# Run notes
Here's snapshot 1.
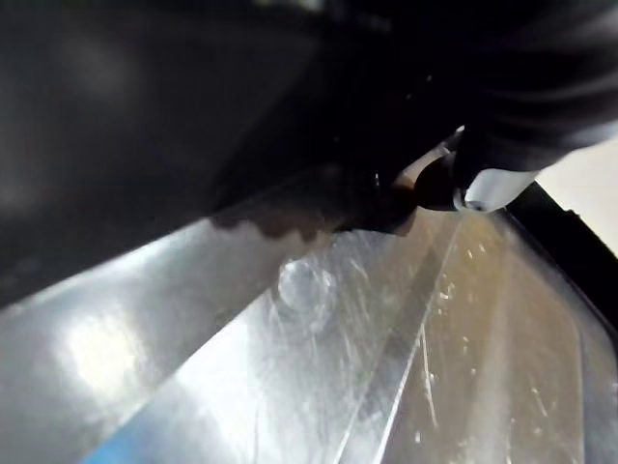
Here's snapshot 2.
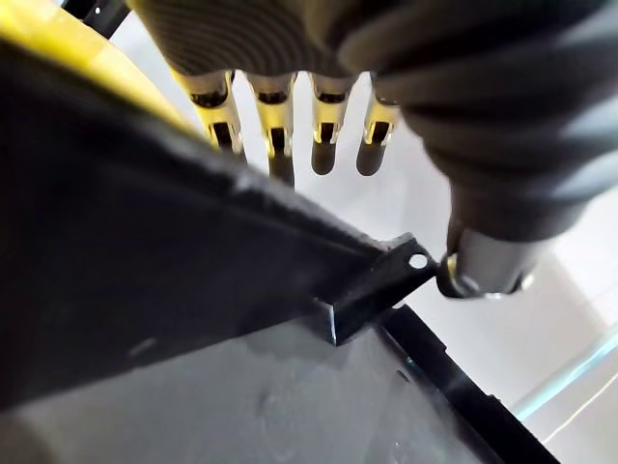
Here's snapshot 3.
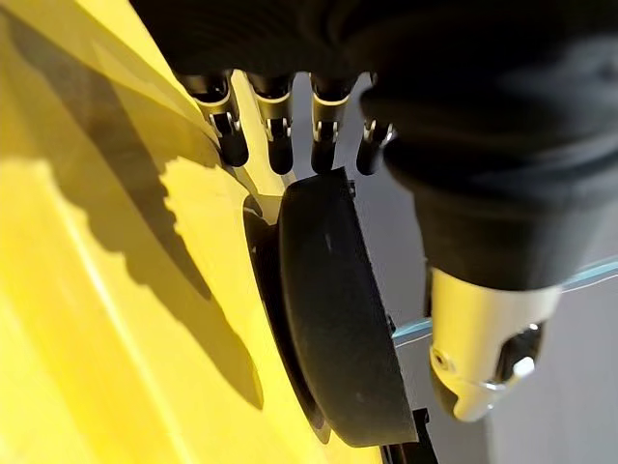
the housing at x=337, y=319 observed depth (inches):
4.9
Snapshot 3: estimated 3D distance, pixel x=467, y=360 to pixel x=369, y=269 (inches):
2.2
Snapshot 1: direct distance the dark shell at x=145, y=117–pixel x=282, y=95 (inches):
1.1
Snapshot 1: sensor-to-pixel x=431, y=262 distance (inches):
4.7
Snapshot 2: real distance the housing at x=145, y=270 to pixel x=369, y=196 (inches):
20.4
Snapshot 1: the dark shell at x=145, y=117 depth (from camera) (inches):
2.0
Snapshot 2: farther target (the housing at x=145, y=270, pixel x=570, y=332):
pixel x=570, y=332
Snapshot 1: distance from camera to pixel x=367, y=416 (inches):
2.9
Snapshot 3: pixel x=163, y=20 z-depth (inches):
2.4
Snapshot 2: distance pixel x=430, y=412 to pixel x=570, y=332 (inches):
24.0
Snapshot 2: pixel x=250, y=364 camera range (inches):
3.0
